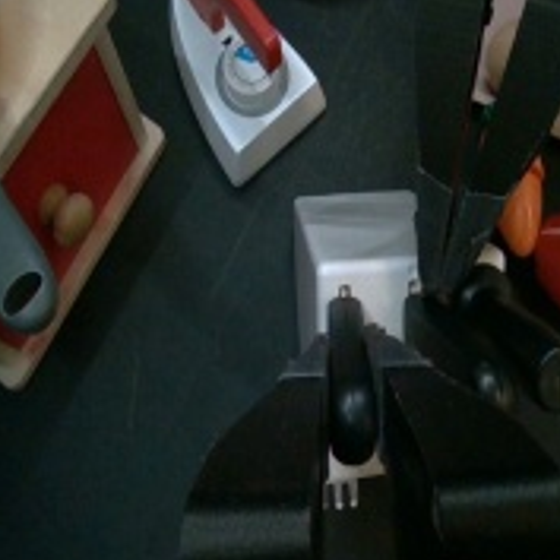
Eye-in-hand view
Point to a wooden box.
x=64, y=96

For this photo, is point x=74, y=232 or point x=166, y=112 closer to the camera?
point x=74, y=232

